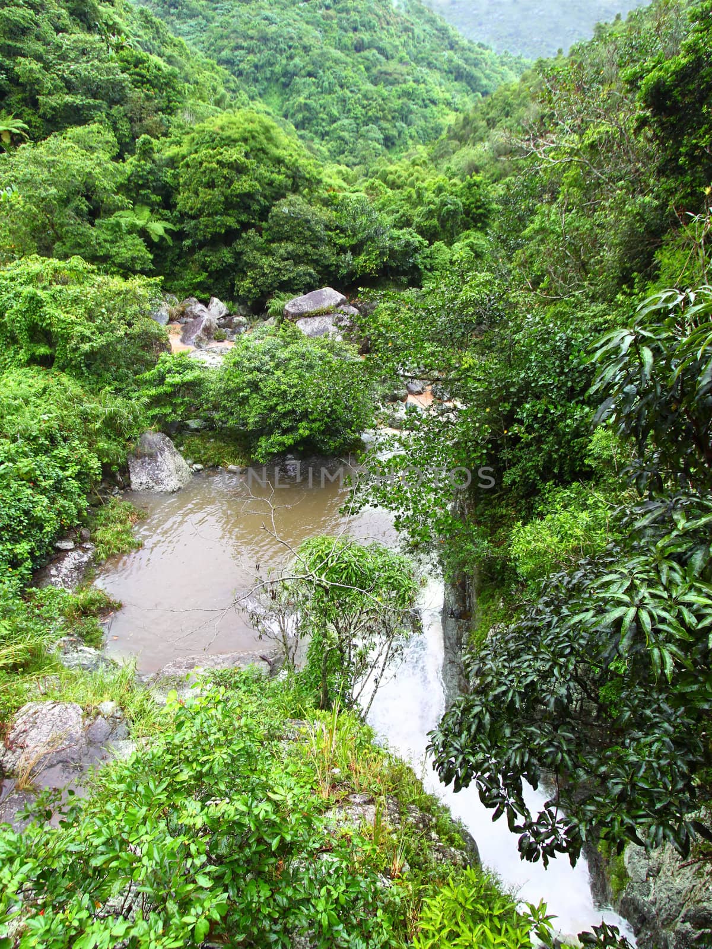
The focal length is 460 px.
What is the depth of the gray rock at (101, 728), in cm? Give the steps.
Edge pixels: (98, 715), (98, 743)
Physical size ≈ 26.2 cm
Size in pixels = 743 - 715 = 28 px
Distance = focal length * physical size / size in pixels = 460 * 26.2 / 28 = 430.4 cm
